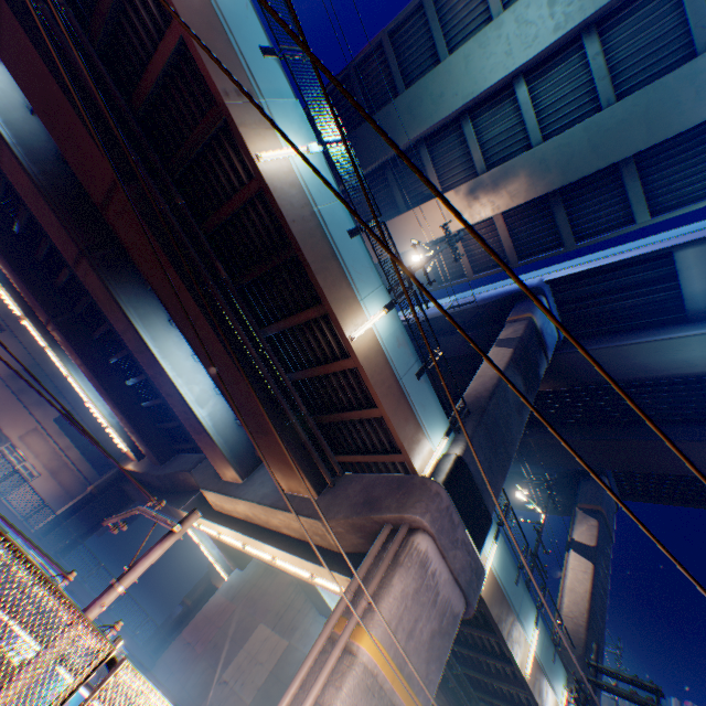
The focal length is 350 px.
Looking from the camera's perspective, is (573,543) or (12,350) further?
(12,350)

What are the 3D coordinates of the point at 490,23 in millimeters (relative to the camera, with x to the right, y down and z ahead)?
(5897, -14138, 15156)

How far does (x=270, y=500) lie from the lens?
44.8 feet

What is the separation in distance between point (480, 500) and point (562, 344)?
1483 centimetres

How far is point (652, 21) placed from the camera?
45.0ft

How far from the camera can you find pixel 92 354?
22141mm

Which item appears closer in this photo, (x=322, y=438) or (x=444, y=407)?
(x=322, y=438)

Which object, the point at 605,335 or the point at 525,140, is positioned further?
the point at 605,335

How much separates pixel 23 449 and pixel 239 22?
43098 millimetres

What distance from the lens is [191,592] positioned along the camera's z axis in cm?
3369

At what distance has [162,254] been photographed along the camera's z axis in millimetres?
10141

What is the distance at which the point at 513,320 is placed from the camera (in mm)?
19484

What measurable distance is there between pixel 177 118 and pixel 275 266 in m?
4.60

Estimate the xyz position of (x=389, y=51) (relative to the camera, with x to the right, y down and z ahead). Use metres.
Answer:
(1.99, -16.21, 18.97)

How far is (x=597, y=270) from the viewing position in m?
19.8

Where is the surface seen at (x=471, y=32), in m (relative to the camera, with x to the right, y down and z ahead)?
(5.67, -15.33, 16.89)

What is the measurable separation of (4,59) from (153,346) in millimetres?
9243

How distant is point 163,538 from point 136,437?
22.1 m

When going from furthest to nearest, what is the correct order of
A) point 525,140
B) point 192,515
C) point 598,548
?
1. point 598,548
2. point 525,140
3. point 192,515

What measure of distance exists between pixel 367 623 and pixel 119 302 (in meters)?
13.8

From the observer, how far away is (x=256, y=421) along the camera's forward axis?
1223 centimetres

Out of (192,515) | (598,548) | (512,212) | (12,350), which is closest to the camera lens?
(192,515)

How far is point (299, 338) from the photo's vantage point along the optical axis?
36.6 ft
